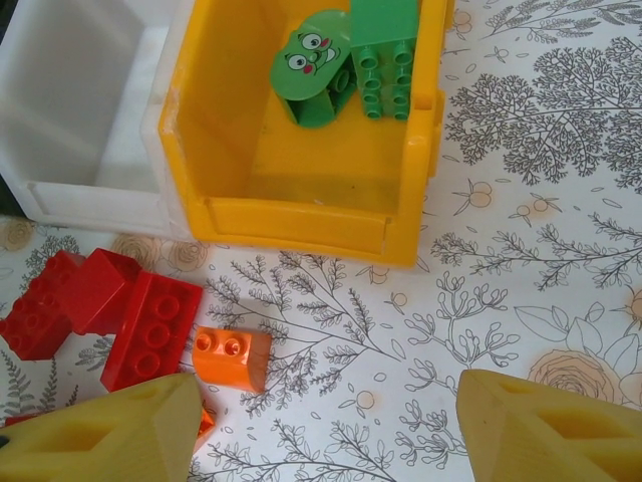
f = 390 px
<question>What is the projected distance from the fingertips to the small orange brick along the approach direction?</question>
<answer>81 millimeters</answer>
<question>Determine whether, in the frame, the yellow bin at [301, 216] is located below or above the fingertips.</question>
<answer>above</answer>
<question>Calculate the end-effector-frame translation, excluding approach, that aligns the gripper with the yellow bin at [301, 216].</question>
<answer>left 11 millimeters, up 2 millimeters</answer>
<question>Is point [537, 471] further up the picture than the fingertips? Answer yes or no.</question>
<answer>no</answer>
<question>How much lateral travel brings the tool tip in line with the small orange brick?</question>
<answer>left 45 millimeters</answer>
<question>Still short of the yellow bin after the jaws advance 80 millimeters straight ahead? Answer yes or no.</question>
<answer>yes</answer>
